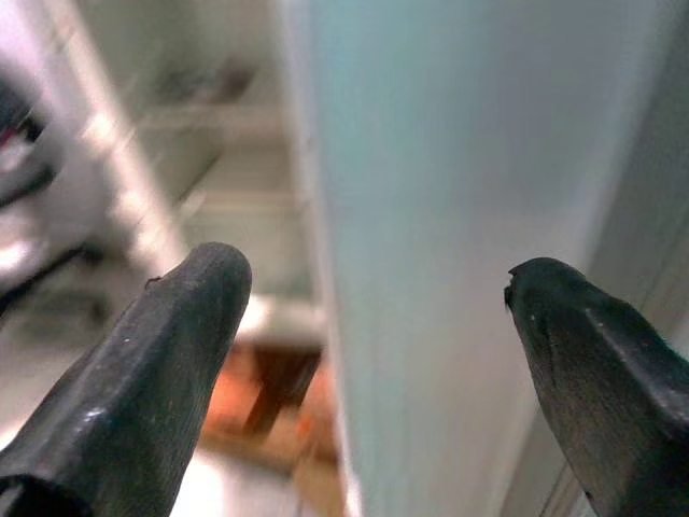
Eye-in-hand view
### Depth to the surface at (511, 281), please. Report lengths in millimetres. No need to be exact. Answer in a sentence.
The estimated depth of the surface at (511, 281) from the camera is 95 millimeters.

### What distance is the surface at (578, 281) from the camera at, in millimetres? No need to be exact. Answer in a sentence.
In this image, the depth of the surface at (578, 281) is roughly 79 millimeters.

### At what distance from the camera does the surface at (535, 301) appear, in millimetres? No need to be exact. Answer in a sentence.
The camera is separated from the surface at (535, 301) by 86 millimeters.

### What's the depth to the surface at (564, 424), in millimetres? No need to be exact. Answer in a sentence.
The depth of the surface at (564, 424) is 79 millimeters.

